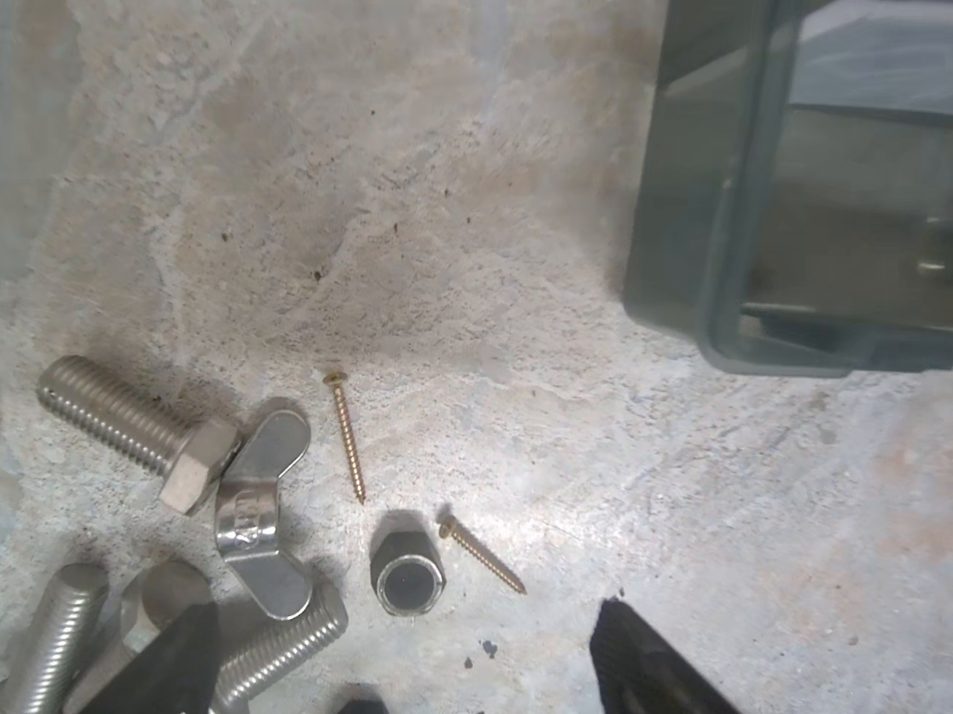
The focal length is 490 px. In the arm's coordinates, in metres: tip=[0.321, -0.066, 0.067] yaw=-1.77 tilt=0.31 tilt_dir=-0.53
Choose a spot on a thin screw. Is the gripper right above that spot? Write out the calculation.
Thin screw: pixel (453, 530)
Spot straight below the gripper: (382, 485)
Offset right in the picture: about 0.022 m
Offset up in the picture: about -0.013 m
Picture right, in the arm's axes = (cos(yaw), sin(yaw)) = (cos(-1.77), sin(-1.77)) = (-0.198, -0.980)
Picture up, in the arm's axes = (-sin(yaw), cos(yaw)) = (0.980, -0.198)
Move = offset right * picture right + offset up * picture up = 0.022 * (-0.198, -0.980) + (-0.013) * (0.980, -0.198) = (-0.017, -0.019) m
New position = tip + move = (0.321, -0.066) + (-0.017, -0.019) = (0.304, -0.085) m
Distance to move = sqrt((-0.017)^2 + (-0.019)^2) = 0.025 m
Lined up (within 0.02 m)? 0.025 >= 0.02, so no
